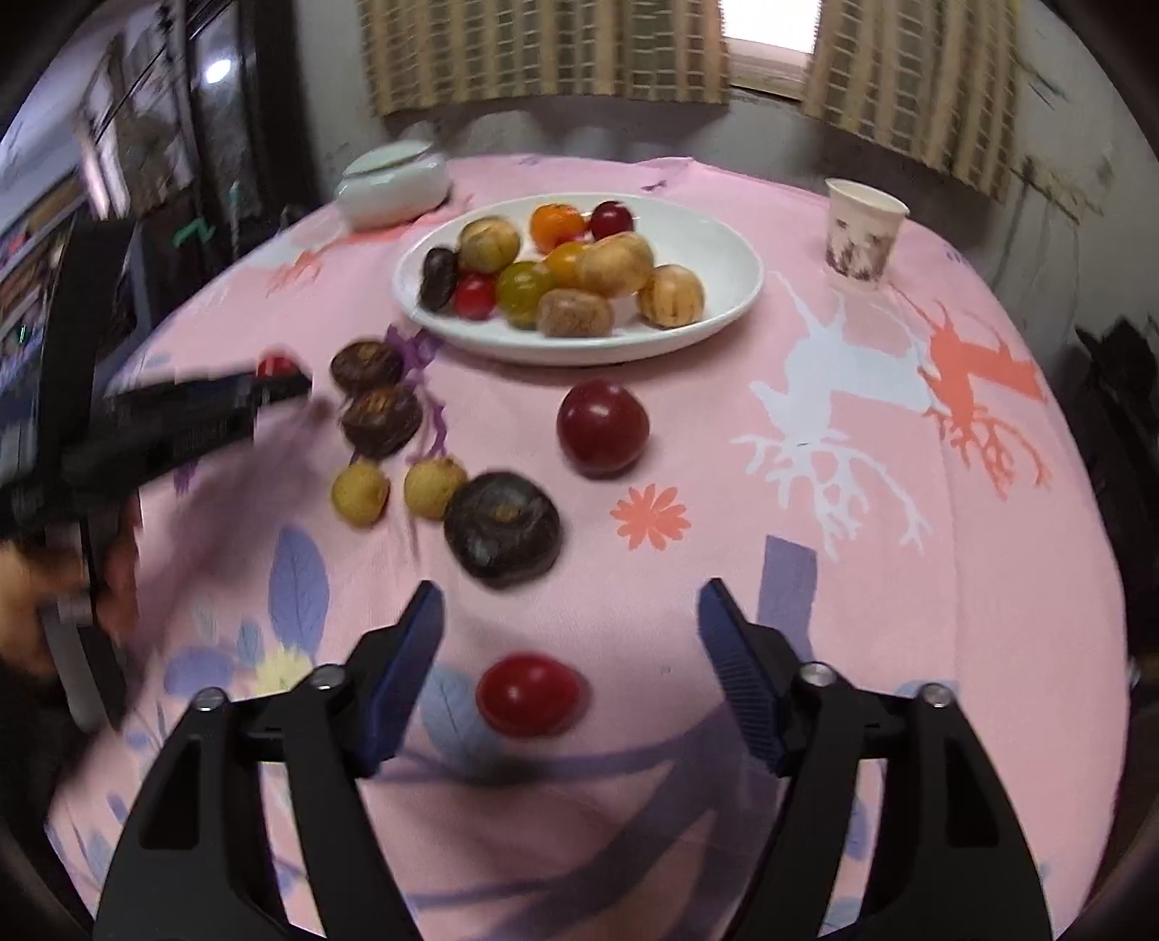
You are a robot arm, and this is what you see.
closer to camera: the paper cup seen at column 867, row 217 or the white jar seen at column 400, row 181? the paper cup
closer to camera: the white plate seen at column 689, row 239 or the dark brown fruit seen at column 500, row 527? the dark brown fruit
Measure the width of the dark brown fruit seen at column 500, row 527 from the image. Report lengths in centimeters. about 4.2 cm
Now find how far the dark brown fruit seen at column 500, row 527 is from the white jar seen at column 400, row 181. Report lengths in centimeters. about 43.5 cm
